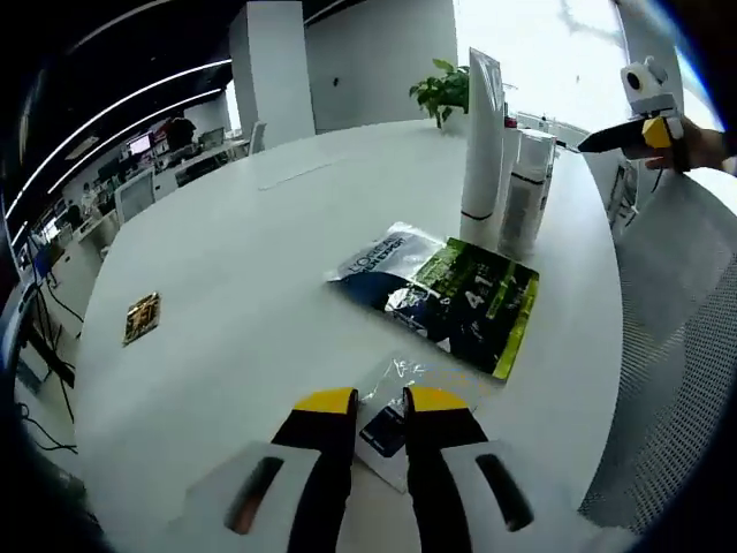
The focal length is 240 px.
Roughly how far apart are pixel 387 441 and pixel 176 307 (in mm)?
238

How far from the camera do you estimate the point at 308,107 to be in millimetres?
2369

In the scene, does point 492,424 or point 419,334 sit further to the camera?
point 419,334

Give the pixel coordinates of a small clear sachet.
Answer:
[397, 403]

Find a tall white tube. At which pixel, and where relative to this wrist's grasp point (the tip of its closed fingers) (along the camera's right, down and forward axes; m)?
(481, 138), offset (0.091, -0.163, 0.038)

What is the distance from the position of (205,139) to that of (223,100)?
9.449 feet

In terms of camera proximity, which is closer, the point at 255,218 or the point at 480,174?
the point at 480,174

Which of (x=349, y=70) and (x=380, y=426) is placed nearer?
(x=380, y=426)

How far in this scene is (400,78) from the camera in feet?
6.800

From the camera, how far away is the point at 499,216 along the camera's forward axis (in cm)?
20.9

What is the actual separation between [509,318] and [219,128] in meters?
3.889

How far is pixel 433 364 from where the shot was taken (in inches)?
5.53

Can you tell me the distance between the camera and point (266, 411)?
0.121 metres

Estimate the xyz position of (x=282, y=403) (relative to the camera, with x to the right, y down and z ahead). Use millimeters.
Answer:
(-55, 77, 125)

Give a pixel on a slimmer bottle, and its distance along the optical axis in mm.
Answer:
[524,173], 158 mm

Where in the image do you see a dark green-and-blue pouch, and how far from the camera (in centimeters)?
[449,293], 18.0 centimeters

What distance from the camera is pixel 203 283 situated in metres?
0.219

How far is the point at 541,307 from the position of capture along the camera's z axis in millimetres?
164

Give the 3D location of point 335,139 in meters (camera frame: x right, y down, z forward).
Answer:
(-0.145, -0.524, 0.826)

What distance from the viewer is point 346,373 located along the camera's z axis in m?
0.141

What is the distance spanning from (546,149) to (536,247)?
119 millimetres

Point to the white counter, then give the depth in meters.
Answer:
(232, 265), 0.240 meters
